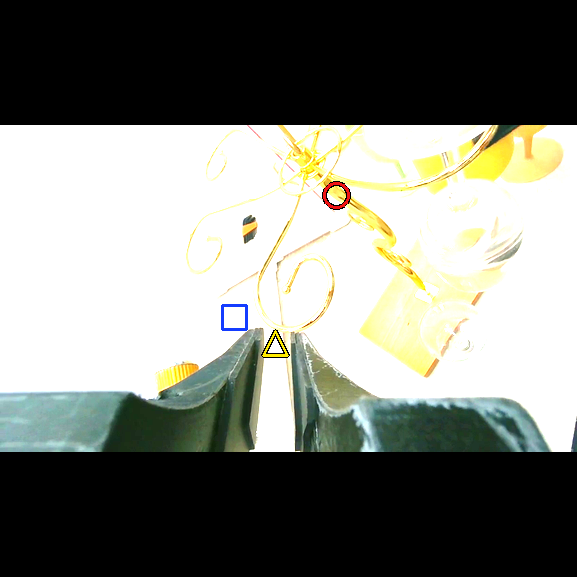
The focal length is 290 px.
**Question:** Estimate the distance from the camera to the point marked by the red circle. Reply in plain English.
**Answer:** About 24.4 cm.

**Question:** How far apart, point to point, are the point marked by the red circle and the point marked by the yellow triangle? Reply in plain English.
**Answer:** Best guess: 37.0 cm.

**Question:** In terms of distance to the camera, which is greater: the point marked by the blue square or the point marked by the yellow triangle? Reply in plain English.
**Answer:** The point marked by the blue square, it's more distant.

